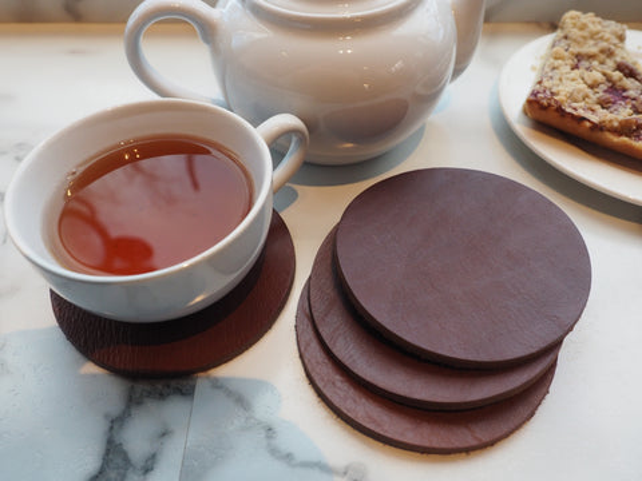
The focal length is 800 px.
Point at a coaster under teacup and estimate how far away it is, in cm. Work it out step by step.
Location: (193, 329)
Endpoints: (86, 356), (292, 281)
Size in pixels = sqrt((292 - 86)**2 + (356 - 281)**2) = 219 px
True size ~ 8.8 cm
Depth = focal length * true size / size in pixels = 800 * 8.8 / 219 = 32.1 cm
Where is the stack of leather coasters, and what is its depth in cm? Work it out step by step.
Location: (443, 307)
Endpoints: (339, 414), (547, 201)
Size in pixels = sqrt((547 - 339)**2 + (414 - 201)**2) = 298 px
True size ~ 11.7 cm
Depth = focal length * true size / size in pixels = 800 * 11.7 / 298 = 31.4 cm
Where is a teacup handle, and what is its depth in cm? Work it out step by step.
Location: (293, 150)
Endpoints: (284, 114), (284, 185)
Size in pixels = 185 - 114 = 71 px
True size ~ 3.0 cm
Depth = focal length * true size / size in pixels = 800 * 3.0 / 71 = 33.8 cm
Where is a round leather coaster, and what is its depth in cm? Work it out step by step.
Location: (403, 416)
Endpoints: (306, 373), (512, 432)
Size in pixels = sqrt((512 - 306)**2 + (432 - 373)**2) = 214 px
True size ~ 7.9 cm
Depth = focal length * true size / size in pixels = 800 * 7.9 / 214 = 29.5 cm
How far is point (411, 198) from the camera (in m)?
0.358
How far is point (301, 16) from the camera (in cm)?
32.7
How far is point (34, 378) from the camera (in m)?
0.319
